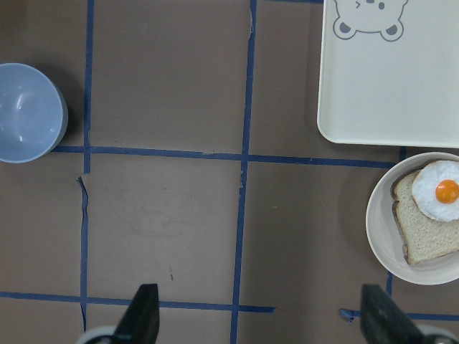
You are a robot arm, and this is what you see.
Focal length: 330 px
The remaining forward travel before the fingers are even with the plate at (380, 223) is 34 centimetres.
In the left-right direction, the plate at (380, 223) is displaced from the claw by 21 centimetres to the right.
